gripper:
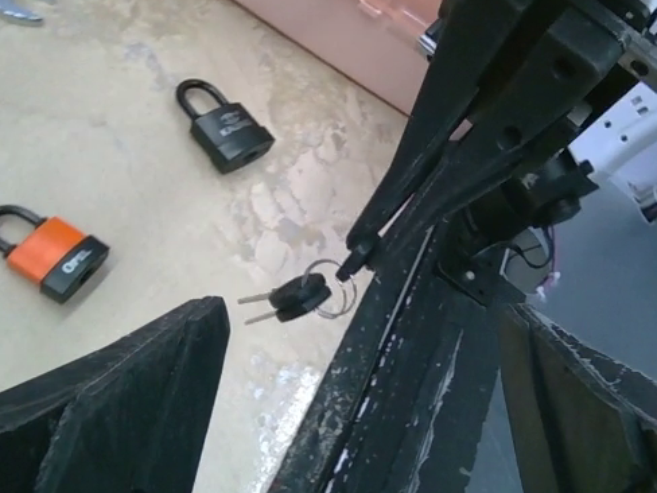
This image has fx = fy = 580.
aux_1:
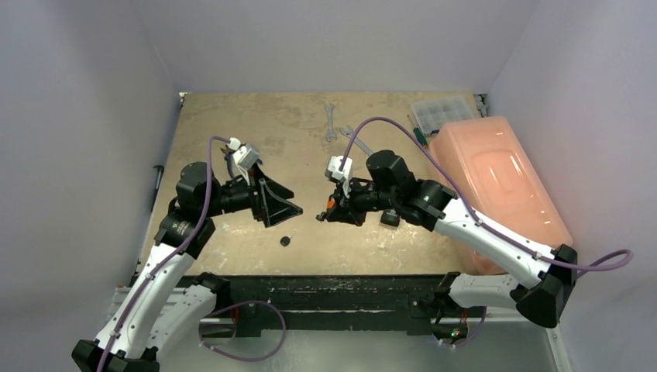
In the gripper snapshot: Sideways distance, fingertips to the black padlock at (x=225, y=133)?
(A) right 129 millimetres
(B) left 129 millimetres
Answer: (B)
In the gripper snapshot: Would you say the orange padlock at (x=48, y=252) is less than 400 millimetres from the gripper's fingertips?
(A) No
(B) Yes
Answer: (B)
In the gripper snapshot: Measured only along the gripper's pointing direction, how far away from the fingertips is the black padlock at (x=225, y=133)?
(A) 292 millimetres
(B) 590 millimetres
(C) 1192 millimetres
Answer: (A)
